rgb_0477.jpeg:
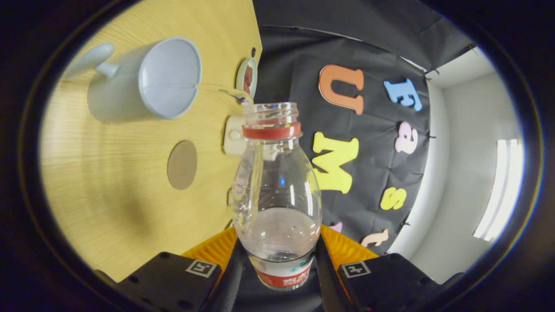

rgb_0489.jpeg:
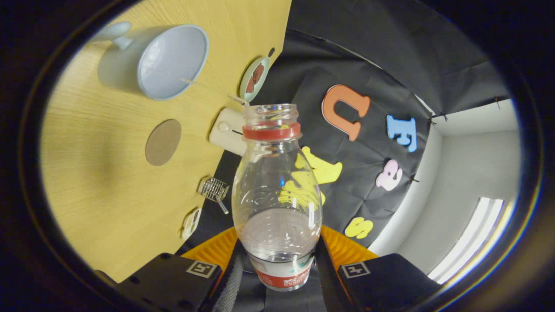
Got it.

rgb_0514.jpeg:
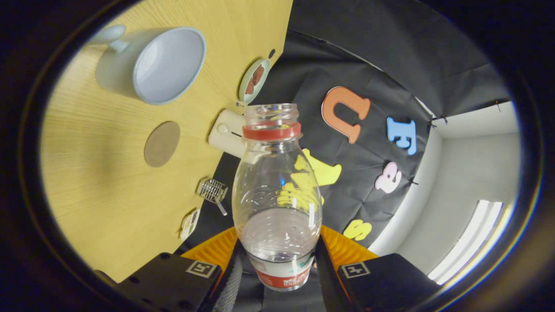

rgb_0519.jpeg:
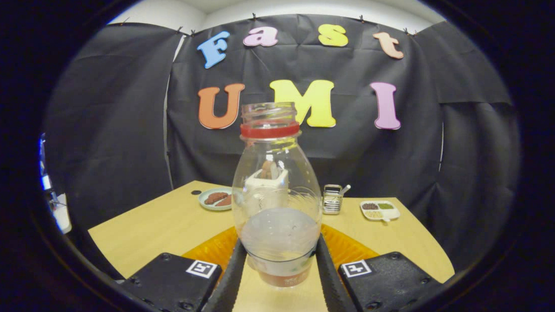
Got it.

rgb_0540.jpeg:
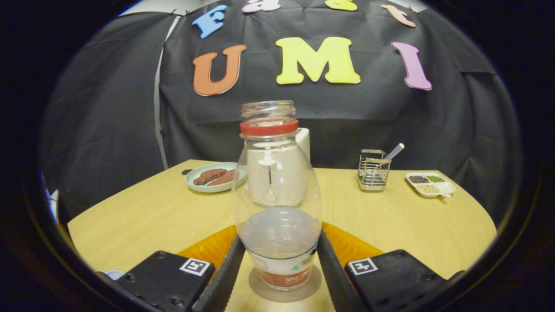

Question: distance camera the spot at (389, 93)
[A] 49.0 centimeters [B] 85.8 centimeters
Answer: [A] 49.0 centimeters

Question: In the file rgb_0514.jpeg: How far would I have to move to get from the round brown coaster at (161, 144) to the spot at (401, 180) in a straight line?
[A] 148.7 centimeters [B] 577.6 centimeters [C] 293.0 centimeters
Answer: [A] 148.7 centimeters

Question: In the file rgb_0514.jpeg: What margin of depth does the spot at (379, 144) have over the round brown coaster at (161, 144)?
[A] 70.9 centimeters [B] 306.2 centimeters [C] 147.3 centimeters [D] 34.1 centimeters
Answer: [A] 70.9 centimeters

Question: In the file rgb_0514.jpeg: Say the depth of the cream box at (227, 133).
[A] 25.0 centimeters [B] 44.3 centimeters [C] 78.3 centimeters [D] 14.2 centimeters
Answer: [B] 44.3 centimeters

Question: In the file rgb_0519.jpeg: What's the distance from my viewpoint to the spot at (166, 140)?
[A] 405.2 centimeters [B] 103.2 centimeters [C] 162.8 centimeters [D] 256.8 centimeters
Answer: [B] 103.2 centimeters

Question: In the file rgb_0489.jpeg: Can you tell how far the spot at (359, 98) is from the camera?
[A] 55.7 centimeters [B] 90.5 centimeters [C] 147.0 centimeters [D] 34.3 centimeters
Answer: [B] 90.5 centimeters

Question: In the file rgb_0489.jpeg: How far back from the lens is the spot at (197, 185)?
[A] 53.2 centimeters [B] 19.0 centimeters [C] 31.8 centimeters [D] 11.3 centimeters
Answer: [A] 53.2 centimeters

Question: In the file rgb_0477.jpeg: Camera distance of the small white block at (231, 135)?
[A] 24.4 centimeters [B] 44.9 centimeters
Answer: [B] 44.9 centimeters

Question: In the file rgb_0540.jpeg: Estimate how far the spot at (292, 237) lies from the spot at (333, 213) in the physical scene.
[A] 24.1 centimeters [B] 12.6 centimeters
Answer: [A] 24.1 centimeters

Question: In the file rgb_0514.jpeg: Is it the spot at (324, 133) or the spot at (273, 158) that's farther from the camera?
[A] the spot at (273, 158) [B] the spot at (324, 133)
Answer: [B] the spot at (324, 133)

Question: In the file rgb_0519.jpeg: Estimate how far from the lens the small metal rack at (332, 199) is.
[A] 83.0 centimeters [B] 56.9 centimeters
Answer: [B] 56.9 centimeters

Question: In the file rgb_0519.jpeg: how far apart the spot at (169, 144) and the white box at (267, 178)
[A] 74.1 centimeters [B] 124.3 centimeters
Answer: [B] 124.3 centimeters

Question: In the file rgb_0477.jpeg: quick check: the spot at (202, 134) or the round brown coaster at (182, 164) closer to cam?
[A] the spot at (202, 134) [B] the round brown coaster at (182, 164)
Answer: [B] the round brown coaster at (182, 164)

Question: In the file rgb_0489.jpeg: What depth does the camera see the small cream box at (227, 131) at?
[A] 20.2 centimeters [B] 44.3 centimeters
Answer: [B] 44.3 centimeters

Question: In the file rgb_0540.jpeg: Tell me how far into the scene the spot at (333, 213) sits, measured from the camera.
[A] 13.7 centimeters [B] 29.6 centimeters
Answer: [B] 29.6 centimeters

